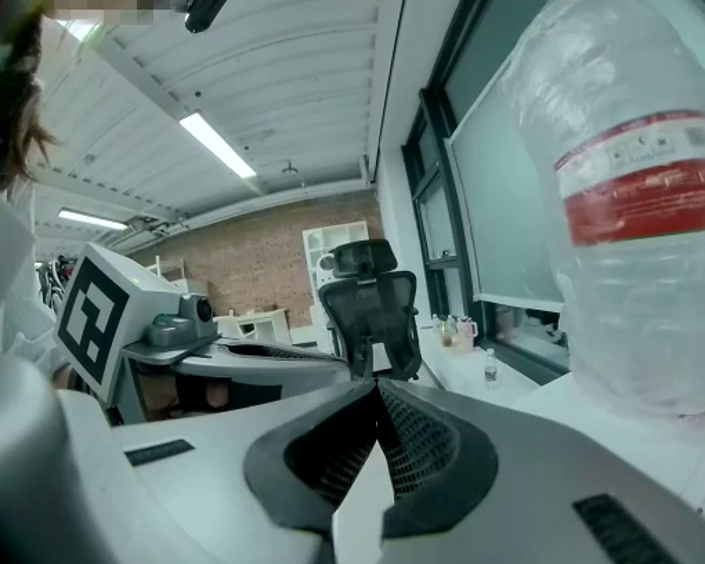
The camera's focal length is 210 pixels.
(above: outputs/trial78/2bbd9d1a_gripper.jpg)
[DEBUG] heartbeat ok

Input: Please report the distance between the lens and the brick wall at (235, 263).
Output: 12.2 feet
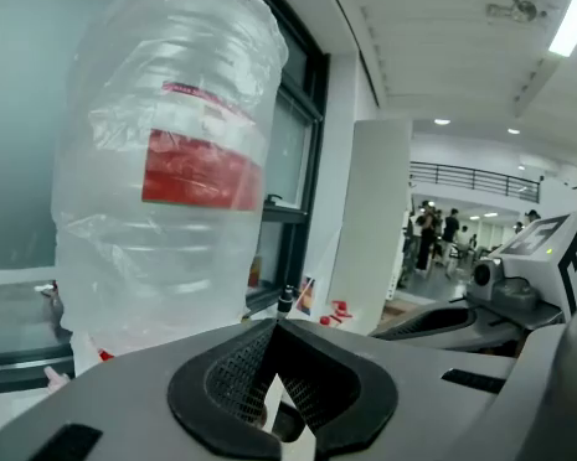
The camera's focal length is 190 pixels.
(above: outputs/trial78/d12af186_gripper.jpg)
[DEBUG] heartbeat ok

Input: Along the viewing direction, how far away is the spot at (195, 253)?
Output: 0.5 feet
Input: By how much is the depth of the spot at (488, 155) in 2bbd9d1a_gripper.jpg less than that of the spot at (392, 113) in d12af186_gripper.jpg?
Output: 4.0 feet
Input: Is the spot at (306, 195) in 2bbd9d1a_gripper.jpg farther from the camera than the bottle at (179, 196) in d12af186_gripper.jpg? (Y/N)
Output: Y
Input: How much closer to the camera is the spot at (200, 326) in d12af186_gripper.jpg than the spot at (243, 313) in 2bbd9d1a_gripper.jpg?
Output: 11.6 feet
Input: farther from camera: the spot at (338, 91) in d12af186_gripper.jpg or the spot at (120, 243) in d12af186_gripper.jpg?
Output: the spot at (338, 91) in d12af186_gripper.jpg
